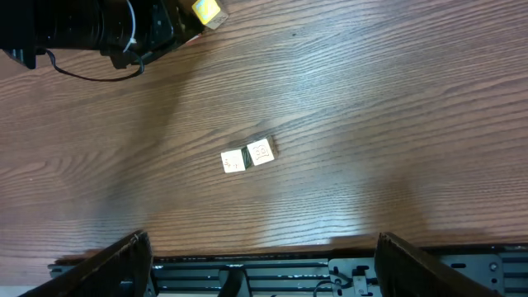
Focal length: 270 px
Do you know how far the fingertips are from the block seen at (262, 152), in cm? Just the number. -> 26.4
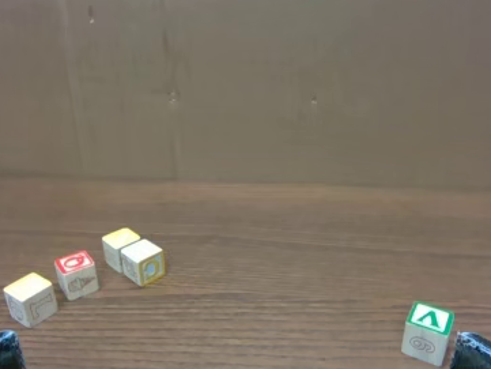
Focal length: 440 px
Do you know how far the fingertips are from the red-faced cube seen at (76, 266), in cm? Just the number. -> 34.6
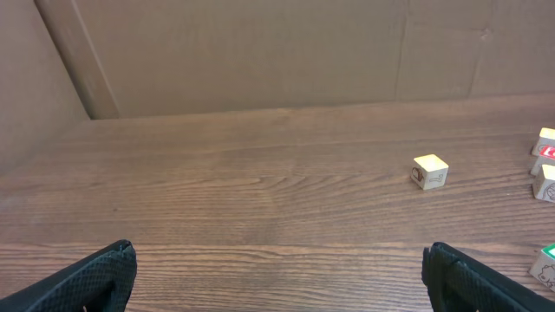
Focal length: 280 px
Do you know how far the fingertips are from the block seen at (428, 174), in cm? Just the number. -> 30.6
